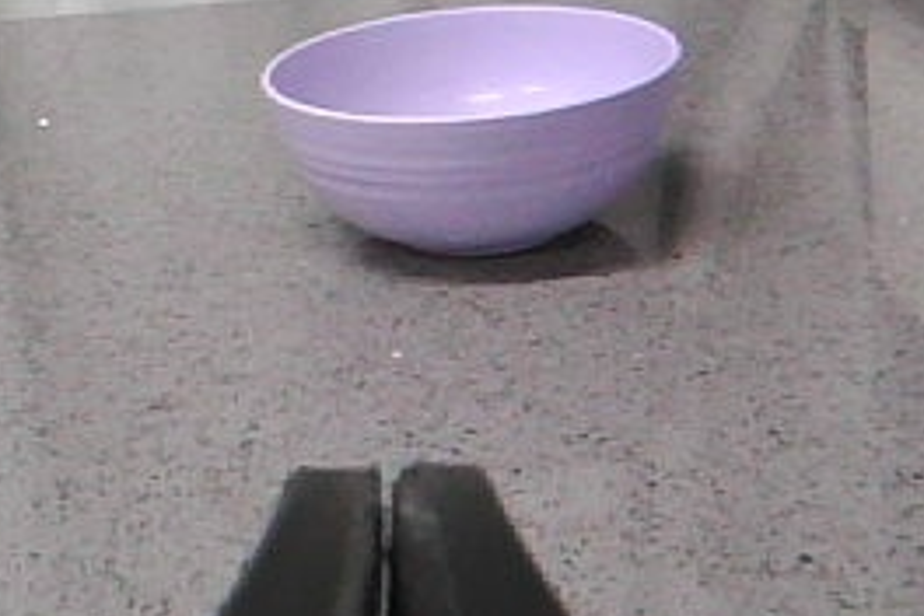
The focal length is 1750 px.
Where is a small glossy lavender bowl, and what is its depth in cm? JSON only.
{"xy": [467, 131], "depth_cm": 50.2}
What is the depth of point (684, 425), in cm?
44.1
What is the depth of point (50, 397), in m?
0.487
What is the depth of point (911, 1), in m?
0.823
